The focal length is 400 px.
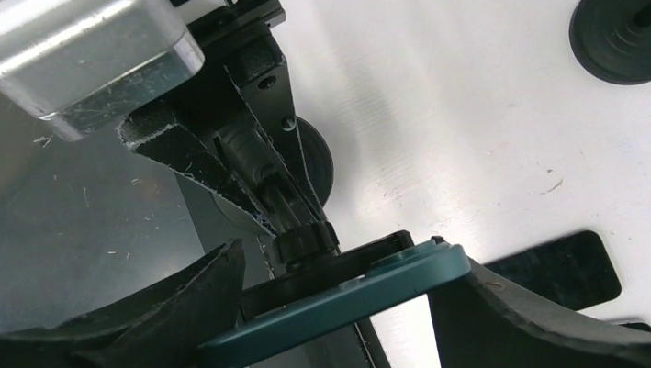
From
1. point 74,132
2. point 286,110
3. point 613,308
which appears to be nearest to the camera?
point 74,132

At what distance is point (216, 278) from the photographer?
109 millimetres

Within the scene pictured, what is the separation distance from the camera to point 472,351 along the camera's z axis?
9.1 centimetres

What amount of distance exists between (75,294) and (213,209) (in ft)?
0.690

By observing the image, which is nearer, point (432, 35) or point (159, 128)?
point (159, 128)

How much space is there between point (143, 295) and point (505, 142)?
0.396 meters

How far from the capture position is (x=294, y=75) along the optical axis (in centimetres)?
46.0

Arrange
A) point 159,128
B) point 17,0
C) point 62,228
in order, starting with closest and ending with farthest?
point 17,0
point 159,128
point 62,228

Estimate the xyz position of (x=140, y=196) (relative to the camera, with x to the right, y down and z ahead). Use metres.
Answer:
(-0.229, 0.016, 0.496)

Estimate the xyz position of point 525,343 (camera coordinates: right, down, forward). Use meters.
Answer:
(0.034, 0.027, 0.065)

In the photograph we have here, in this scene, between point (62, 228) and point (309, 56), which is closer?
point (309, 56)

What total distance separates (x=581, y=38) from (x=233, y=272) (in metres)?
0.427

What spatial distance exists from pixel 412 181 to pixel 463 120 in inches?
3.29

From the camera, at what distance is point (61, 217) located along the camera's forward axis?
1.687 feet

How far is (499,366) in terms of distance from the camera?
0.247 ft

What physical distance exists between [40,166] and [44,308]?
0.599ft

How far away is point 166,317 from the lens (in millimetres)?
82

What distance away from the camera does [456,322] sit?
102mm

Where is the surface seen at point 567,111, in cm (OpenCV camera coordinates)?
(25.0, -7.5, 39.9)

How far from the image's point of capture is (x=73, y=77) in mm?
96

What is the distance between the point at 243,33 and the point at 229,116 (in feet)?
0.127

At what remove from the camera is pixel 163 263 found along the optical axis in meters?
0.479
